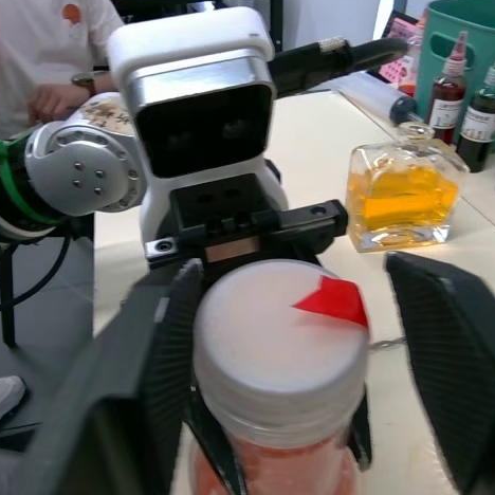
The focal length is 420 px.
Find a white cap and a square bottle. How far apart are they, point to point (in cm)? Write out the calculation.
White cap: pixel (280, 336), depth ≈ 9.0 cm
Square bottle: pixel (403, 199), depth ≈ 37.1 cm
Difference in the image plane ≈ 13.9 cm
Depth difference = 37.1 - 9.0 = 28.1 cm
Distance = √(difference in the image plane² + depth difference²) = √(13.9² + 28.1²) = 31.3 cm
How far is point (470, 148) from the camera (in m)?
0.485
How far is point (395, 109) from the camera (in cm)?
57.3
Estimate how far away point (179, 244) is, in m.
0.145
